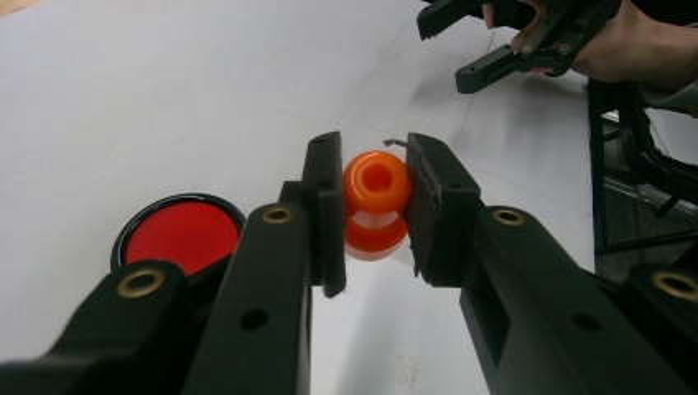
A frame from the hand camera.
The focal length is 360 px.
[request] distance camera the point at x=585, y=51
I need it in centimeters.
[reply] 25.9 centimetres
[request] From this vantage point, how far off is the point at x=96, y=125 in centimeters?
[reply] 24.1 centimetres
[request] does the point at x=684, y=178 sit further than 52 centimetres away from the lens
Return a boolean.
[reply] true
